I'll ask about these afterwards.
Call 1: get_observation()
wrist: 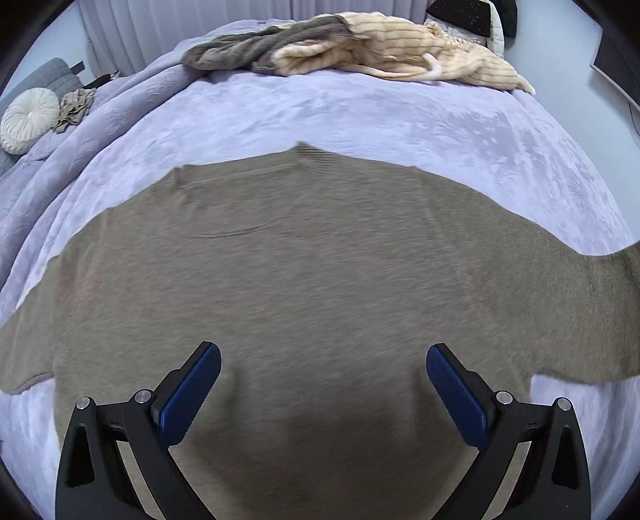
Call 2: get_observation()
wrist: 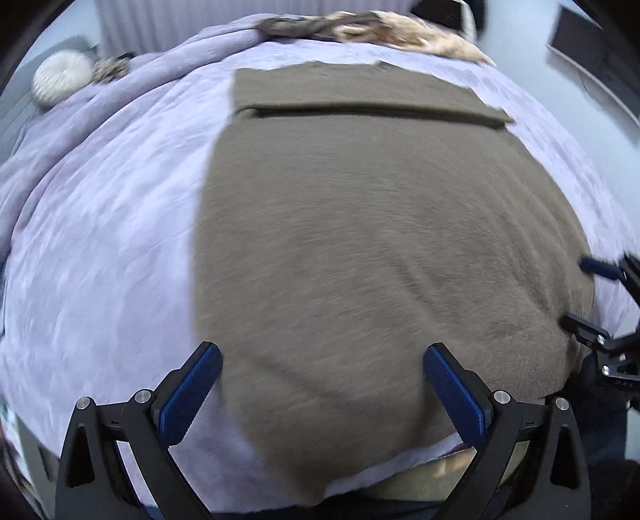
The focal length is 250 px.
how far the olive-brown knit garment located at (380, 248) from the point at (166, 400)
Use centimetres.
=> ~13.7 centimetres
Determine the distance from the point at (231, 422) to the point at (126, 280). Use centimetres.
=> ~12.3 centimetres
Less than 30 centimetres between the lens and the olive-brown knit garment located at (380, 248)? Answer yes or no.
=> yes
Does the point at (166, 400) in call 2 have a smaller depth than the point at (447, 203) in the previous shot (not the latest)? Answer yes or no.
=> yes
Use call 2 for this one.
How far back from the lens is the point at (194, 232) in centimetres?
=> ~15.5 centimetres
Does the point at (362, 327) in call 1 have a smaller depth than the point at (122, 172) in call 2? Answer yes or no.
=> yes
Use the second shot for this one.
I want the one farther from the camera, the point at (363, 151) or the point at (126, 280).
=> the point at (363, 151)
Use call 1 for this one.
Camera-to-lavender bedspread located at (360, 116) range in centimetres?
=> ~23.1 centimetres
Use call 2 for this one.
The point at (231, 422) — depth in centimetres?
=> ~10.7 centimetres
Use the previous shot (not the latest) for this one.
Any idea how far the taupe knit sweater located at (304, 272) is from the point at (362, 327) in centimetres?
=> ~5.2 centimetres
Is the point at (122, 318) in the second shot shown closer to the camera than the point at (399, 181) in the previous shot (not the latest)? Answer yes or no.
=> yes
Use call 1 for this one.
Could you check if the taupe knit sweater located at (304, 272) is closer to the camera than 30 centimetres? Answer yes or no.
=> yes
